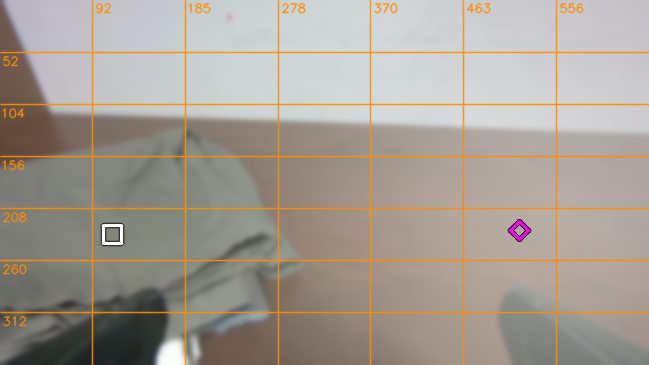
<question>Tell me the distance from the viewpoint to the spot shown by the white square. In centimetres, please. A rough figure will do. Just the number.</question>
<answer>29</answer>
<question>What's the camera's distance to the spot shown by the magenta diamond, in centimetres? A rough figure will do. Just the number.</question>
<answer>37</answer>
